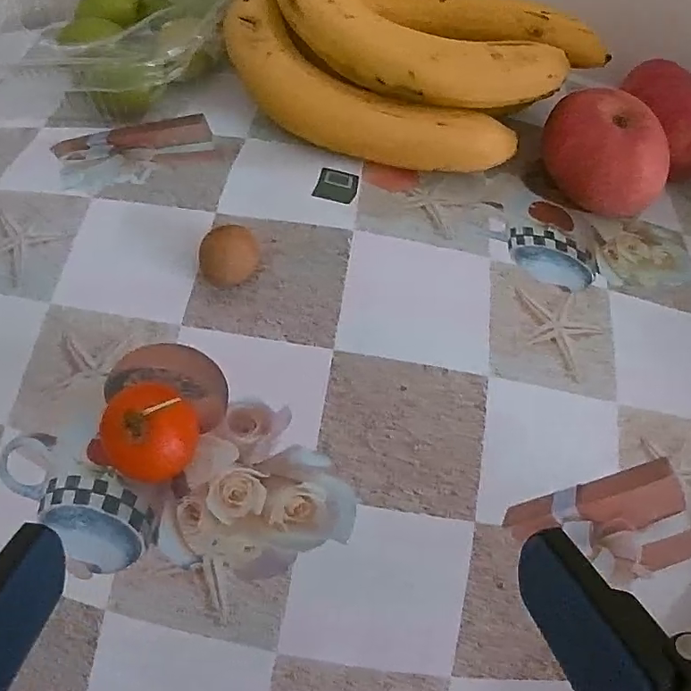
**Question:** How wide does the hand have to open to take the orange at <151, 425>? No need to be exact. Don't use digits.
**Answer:** four centimetres

**Question:** Now determine: the orange at <151, 425> or the small brown fruit at <230, 248>, which is farther from the camera?
**Answer:** the small brown fruit

**Question:** Does the small brown fruit at <230, 248> measure wider than 1 centimetre across?
**Answer:** yes

